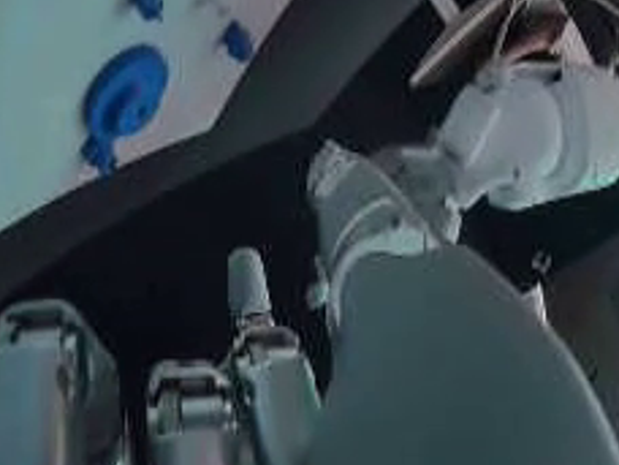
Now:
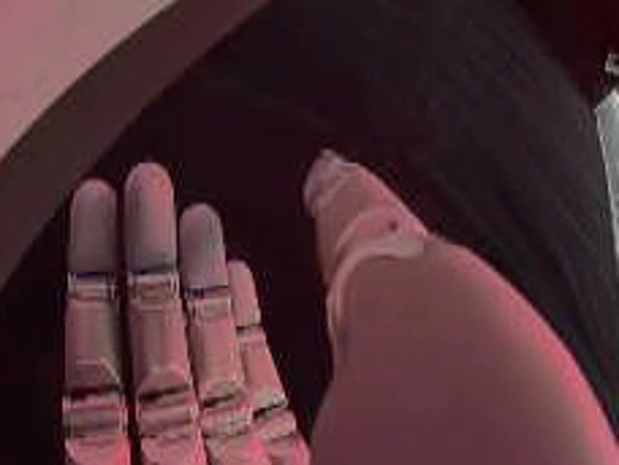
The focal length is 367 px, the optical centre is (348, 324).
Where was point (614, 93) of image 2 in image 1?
[538, 288]
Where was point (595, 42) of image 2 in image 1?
[525, 240]
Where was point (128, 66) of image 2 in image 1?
[19, 243]
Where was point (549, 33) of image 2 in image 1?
[483, 226]
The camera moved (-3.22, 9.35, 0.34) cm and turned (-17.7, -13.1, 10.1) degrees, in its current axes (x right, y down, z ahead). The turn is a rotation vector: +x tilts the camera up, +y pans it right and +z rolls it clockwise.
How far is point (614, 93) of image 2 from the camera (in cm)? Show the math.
In image 1: (538, 288)
Lens distortion: too large to triangulate
Estimated depth ≈ 243.6 cm
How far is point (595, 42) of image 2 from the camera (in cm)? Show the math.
In image 1: (525, 240)
Lens distortion: too large to triangulate
Estimated depth ≈ 235.9 cm
